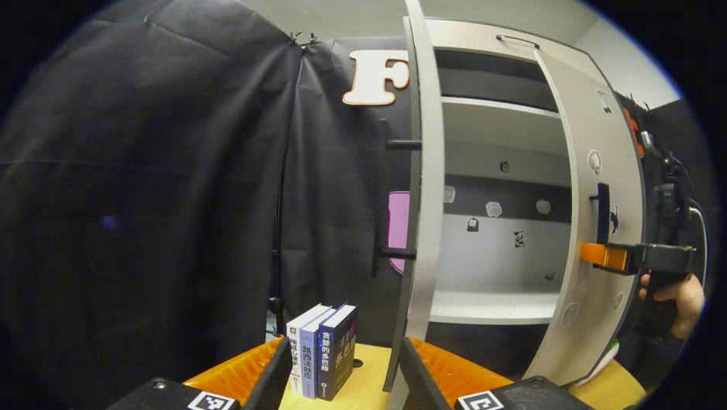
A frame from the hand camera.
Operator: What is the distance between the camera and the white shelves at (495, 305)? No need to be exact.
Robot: about 43 centimeters
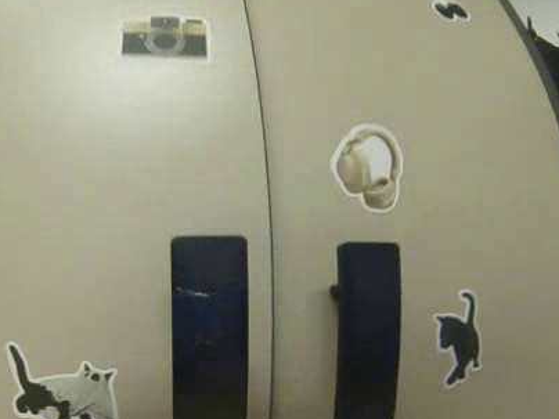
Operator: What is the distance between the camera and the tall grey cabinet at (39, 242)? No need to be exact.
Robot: about 17 centimeters
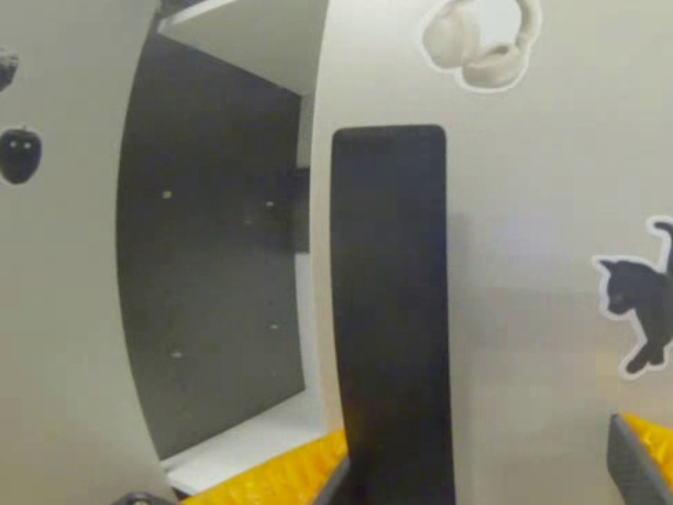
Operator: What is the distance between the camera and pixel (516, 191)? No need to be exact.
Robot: about 13 centimeters
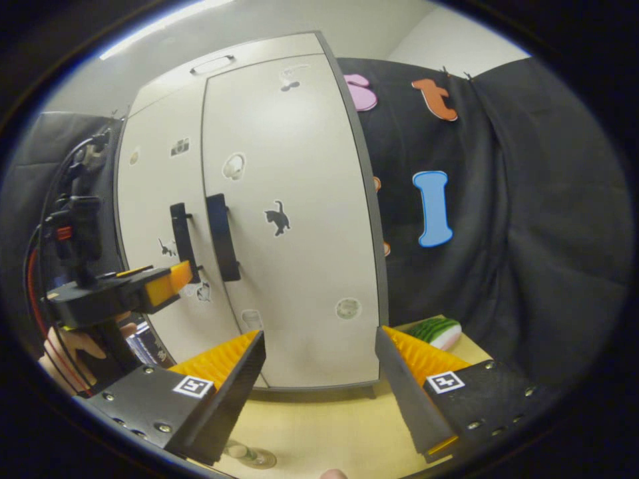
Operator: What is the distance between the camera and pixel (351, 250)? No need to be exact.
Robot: about 31 centimeters
